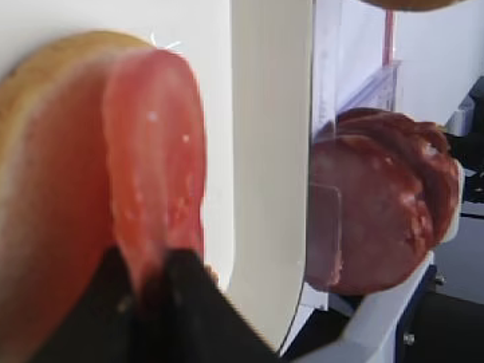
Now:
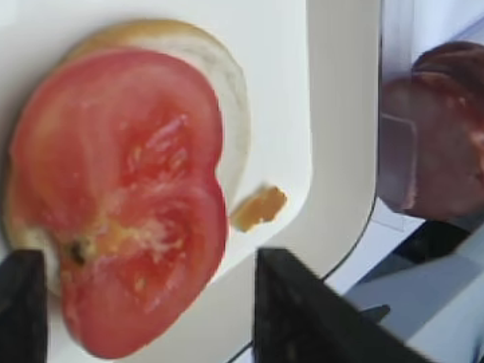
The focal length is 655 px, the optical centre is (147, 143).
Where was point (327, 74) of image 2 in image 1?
[254, 137]
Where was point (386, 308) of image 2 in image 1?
out of view
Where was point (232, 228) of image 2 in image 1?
hidden
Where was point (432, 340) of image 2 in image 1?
out of view
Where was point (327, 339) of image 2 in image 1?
on the gripper
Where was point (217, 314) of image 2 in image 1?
out of view
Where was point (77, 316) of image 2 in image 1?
out of view
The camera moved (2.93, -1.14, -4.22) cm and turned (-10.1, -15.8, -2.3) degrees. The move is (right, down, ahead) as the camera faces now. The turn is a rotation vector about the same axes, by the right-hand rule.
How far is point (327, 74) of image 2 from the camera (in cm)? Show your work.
Same point in image 1: (254, 137)
Lens distortion: small
Without the rotation = (254, 137) rotated by (10.1, 15.8, 2.3) degrees = (460, 22)
Shift in x = 460 - 327 = 133 px
Pixels from centre = 460 - 147 = 313 px
Depth = (focal length * move right - pixels from centre * move ahead) / shift = (655 * 2.93 - 313 * (-4.22)) / 133 = (1919.15 - (-1320.86)) / 133 = 3240.01 / 133 = 24.4 cm
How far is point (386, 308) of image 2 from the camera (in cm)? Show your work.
Same point in image 1: out of view, so can't triangulate
Depth ~ 42.5 cm
